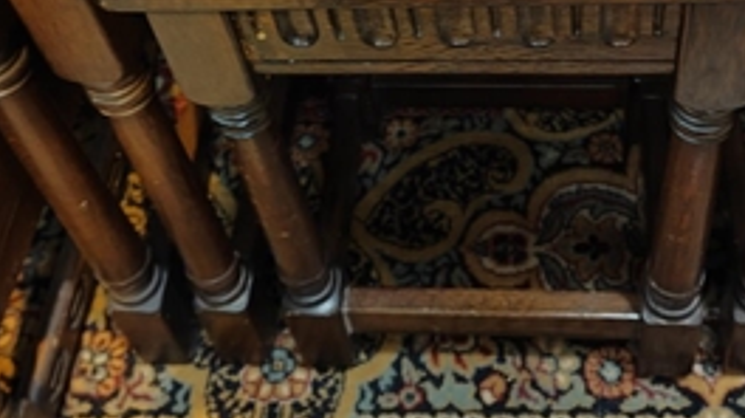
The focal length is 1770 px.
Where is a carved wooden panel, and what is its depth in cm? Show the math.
Location: (461, 35)
Endpoints: (241, 35), (675, 35)
Apparent size = 675 - 241 = 434 px
Physical size ≈ 22.5 cm
Distance = focal length * physical size / apparent size = 1770 * 22.5 / 434 = 91.8 cm
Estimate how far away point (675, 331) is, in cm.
113.6
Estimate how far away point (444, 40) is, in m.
0.919
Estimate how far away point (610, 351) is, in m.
1.212
